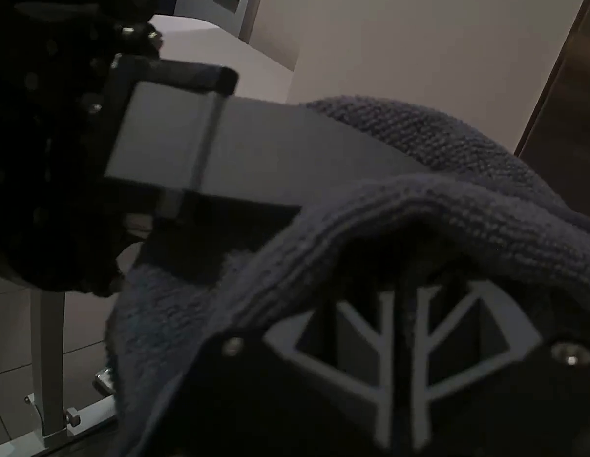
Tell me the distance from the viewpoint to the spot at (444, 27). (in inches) 15.4 in
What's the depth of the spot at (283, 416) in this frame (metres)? 0.071 m
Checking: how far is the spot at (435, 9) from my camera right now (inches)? 15.5 in
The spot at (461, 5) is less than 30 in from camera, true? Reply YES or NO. YES
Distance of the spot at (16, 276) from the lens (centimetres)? 12.6 cm
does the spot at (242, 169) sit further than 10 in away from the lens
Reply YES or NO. NO
